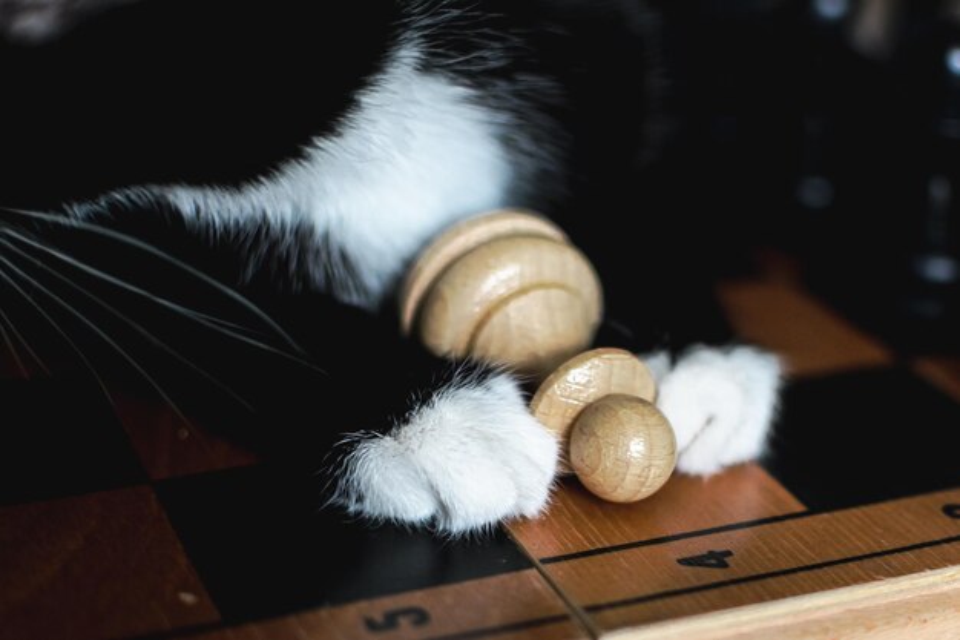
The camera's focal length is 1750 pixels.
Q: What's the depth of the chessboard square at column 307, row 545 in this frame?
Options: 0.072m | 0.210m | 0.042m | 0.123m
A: 0.210m
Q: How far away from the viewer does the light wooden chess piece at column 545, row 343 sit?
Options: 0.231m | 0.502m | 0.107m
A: 0.231m
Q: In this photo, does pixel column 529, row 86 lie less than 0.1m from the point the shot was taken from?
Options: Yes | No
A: No
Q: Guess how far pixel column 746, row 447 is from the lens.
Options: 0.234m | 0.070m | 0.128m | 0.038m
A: 0.234m
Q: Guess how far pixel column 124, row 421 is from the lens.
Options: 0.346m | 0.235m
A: 0.235m
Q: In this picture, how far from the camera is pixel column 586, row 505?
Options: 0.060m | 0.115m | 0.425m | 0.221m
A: 0.221m
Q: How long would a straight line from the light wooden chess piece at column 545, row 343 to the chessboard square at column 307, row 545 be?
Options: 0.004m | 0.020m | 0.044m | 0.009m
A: 0.044m
